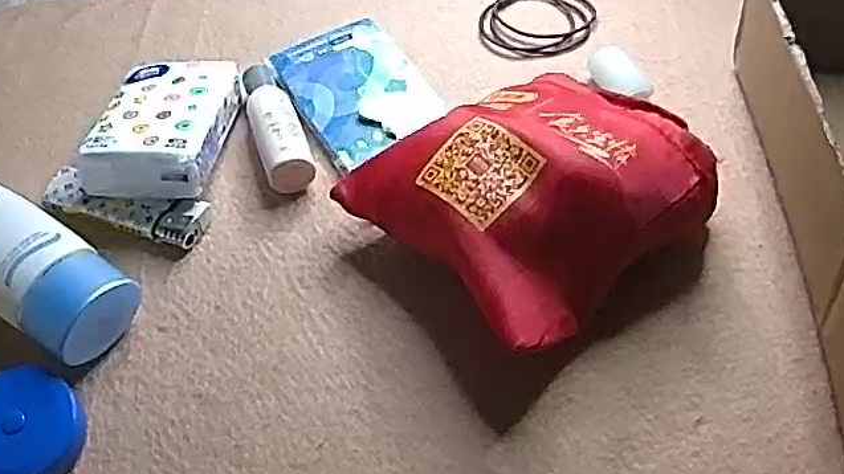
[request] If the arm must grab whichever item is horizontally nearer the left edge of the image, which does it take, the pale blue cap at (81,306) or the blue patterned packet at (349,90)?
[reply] the pale blue cap
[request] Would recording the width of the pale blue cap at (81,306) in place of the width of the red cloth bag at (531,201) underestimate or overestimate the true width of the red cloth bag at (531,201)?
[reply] underestimate
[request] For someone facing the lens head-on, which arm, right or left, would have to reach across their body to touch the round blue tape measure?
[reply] left
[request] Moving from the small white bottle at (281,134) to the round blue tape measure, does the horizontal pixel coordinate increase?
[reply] no
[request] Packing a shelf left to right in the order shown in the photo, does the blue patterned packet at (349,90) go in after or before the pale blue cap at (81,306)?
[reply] after
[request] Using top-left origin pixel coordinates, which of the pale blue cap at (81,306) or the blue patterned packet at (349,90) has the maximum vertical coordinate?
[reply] the pale blue cap
